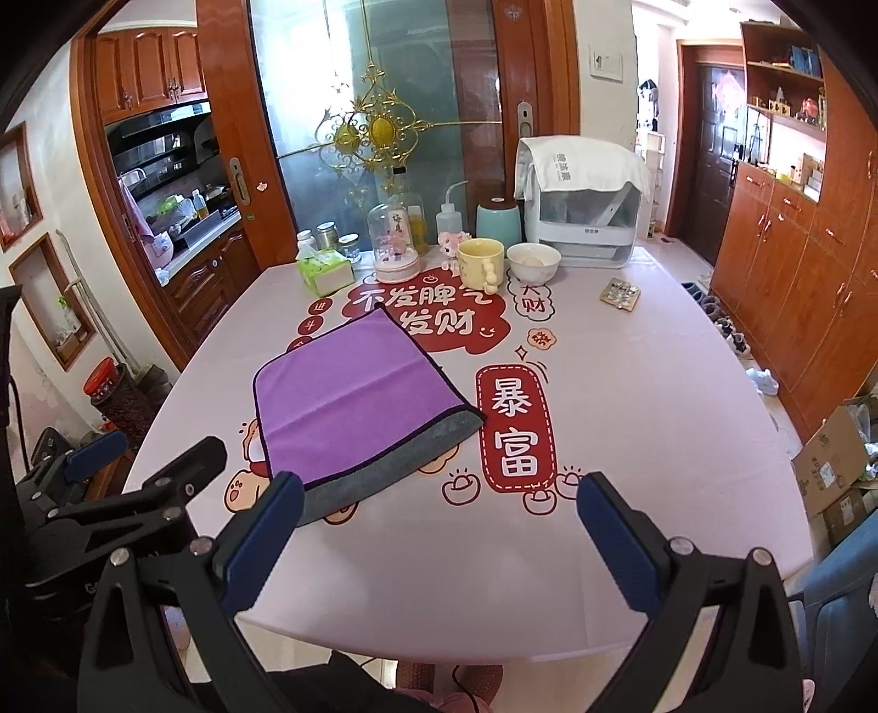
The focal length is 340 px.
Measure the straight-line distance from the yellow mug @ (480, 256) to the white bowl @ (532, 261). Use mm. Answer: 110
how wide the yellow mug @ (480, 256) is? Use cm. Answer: 8.8
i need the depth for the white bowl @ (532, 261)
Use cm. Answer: 66.2
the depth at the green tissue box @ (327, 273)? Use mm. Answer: 698
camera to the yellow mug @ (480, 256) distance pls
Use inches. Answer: 26.3
